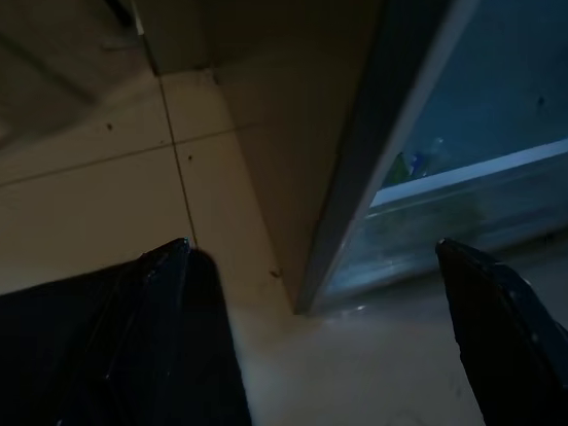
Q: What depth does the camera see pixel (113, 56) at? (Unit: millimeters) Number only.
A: 851
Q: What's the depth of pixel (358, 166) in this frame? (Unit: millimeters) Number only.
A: 213
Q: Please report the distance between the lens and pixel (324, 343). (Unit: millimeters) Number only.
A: 578
